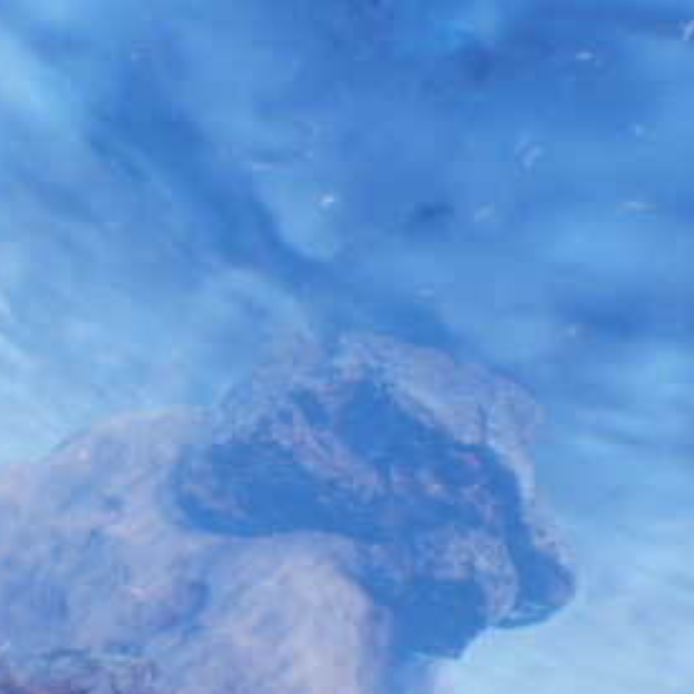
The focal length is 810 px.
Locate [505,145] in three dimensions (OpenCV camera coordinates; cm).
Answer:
(182, -233, 1029)

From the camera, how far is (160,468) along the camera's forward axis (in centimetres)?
1573

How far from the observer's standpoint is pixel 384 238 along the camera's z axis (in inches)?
507

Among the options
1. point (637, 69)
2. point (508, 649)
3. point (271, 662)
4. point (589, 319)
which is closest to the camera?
point (637, 69)

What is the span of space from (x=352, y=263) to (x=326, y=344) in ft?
9.79

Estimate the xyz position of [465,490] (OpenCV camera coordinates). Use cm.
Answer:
(187, 240, 1328)

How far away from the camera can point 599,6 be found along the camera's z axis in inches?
329

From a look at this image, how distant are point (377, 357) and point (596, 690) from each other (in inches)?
1200

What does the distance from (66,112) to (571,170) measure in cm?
790

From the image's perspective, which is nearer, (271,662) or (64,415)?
(271,662)

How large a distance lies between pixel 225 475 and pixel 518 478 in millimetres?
5009

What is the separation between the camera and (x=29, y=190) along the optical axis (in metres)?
16.0

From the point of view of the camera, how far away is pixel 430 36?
30.6 feet

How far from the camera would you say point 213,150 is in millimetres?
12546

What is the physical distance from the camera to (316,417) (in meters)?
14.4

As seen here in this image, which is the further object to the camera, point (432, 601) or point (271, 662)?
point (432, 601)

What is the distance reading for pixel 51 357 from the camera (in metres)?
25.6

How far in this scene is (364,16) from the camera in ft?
30.9

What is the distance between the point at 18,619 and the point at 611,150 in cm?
1160

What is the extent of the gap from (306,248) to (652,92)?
249 inches

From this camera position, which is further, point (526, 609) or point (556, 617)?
point (556, 617)

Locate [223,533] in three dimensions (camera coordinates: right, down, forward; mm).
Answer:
(-2287, 3441, 14280)

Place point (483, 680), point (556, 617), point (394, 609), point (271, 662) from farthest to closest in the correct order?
point (483, 680) → point (556, 617) → point (394, 609) → point (271, 662)
